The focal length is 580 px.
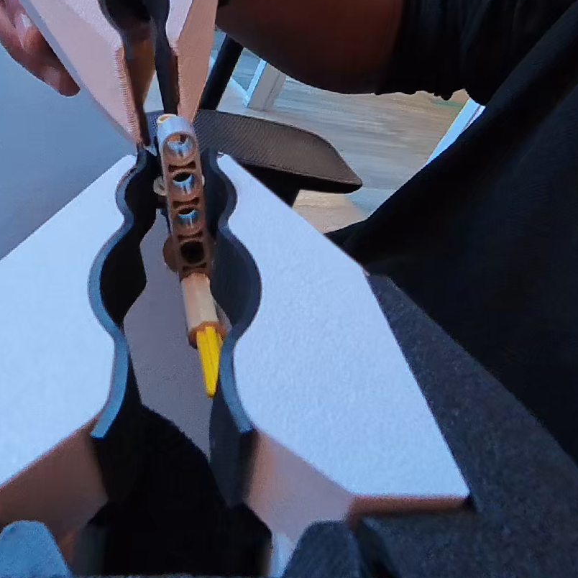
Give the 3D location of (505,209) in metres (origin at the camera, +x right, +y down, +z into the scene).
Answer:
(0.117, -0.048, 0.351)

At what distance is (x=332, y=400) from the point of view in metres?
0.08

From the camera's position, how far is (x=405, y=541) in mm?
67

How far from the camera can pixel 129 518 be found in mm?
182

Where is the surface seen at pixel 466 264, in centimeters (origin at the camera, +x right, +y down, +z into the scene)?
(9.8, -1.7, 36.5)

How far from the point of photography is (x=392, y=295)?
0.322 ft

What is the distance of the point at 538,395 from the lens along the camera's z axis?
313 mm

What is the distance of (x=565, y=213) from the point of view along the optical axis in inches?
12.82

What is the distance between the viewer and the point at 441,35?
397mm

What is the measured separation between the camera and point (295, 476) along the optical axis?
0.234 feet

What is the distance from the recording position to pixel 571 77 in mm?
359
